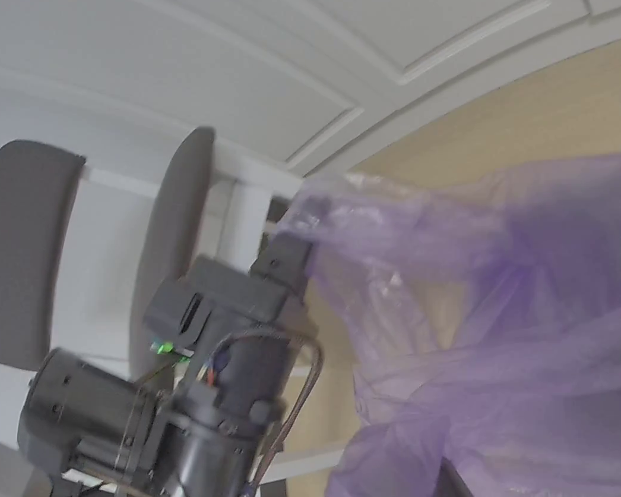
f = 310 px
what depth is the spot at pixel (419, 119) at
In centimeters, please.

63.9

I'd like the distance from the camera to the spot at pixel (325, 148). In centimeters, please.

75.9

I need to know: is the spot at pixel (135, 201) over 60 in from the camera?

Nope.

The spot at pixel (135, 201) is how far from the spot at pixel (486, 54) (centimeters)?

89.8

